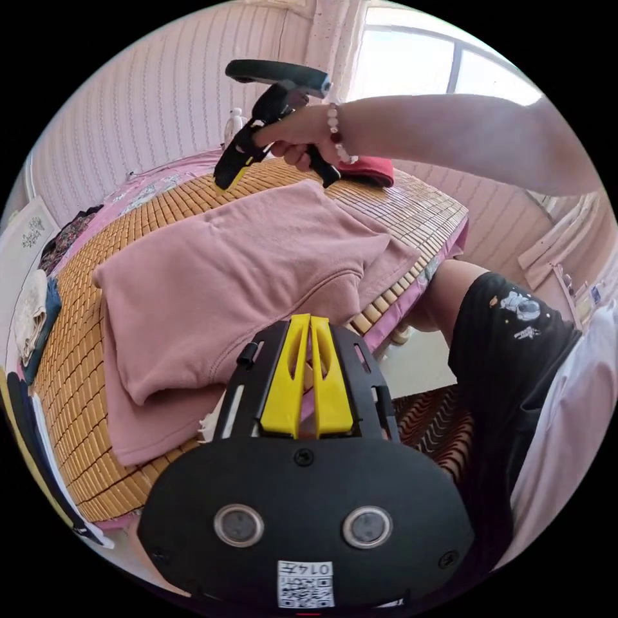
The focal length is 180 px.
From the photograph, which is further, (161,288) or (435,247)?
(435,247)

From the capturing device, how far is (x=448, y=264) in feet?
1.110

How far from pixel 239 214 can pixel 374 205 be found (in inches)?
13.80

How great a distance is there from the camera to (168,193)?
1.468 feet

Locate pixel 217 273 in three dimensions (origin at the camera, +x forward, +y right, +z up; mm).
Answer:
(229, -130, 58)

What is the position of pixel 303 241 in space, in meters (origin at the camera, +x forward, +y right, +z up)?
(0.276, -0.012, 0.117)

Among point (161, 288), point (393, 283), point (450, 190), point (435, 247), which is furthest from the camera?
point (450, 190)

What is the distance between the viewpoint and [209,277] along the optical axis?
0.223 metres

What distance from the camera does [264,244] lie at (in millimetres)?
266

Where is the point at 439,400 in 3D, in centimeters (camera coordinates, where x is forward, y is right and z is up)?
(27.2, 24.5, -16.3)

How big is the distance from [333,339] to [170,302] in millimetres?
223

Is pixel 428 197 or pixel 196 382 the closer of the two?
pixel 196 382

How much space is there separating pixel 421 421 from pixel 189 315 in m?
0.419

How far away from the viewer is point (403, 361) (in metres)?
0.812

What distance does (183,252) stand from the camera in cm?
21.9

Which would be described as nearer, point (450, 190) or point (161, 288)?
point (161, 288)

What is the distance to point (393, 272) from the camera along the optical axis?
0.272m

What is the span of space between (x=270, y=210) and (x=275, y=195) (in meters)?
0.048

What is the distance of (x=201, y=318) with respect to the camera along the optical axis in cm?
19.4

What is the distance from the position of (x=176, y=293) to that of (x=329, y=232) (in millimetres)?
258

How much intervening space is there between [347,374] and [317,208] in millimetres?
335

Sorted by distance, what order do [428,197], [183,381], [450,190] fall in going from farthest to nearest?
[450,190]
[428,197]
[183,381]

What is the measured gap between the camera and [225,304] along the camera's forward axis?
208 millimetres
